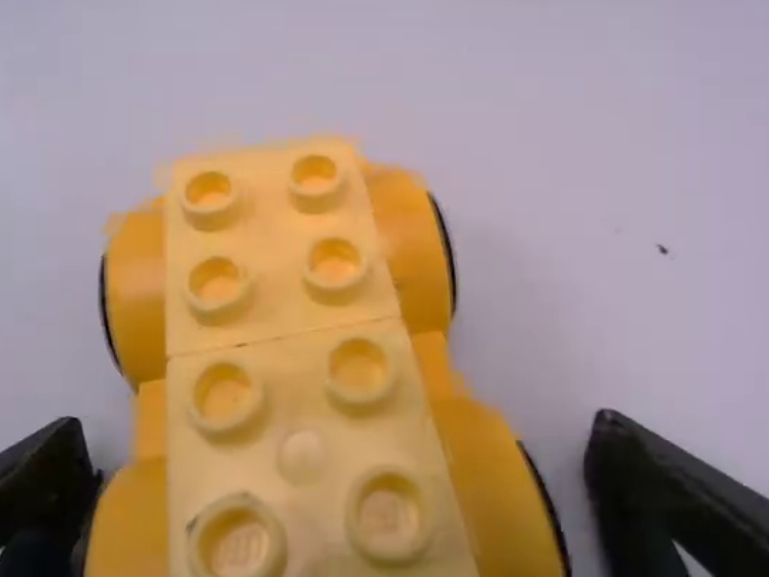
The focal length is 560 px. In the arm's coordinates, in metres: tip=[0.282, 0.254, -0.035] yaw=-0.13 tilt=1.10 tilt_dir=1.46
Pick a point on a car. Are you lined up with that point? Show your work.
Car: at (285, 364)
Going straight down, the gripper lands at: (339, 446)
Error right in the picture ~ -0.005 m
Error up in the picture ~ 0.001 m
Picture right, in the arm's axes = (cos(yaw), sin(yaw)) = (cos(-0.13), sin(-0.13)) = (0.992, -0.130)
Picture up, in the arm's axes = (-sin(yaw), cos(yaw)) = (0.130, 0.992)
Move = error right * picture right + error up * picture up = -0.005 * (0.992, -0.130) + 0.001 * (0.130, 0.992) = (-0.005, 0.002) m
New position = tip + move = (0.282, 0.254) + (-0.005, 0.002) = (0.277, 0.256) m
Distance to move = sqrt((-0.005)**2 + 0.002**2) = 0.005 m
Lined up (within 0.02 m)? 0.005 < 0.02, so yes
